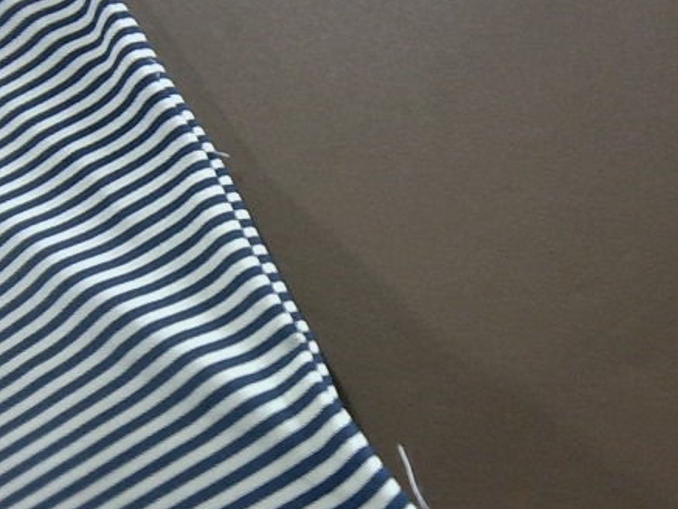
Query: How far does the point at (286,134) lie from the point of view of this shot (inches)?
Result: About 8.5 in from the camera.
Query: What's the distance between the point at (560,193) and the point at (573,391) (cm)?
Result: Roughly 5.3 cm in a straight line.
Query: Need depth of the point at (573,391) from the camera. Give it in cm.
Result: It's 18.9 cm away.
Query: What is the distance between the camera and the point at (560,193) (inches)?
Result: It's about 7.7 in away.
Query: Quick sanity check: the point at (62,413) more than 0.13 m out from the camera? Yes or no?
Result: yes
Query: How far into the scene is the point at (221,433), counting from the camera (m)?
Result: It's 0.184 m away.
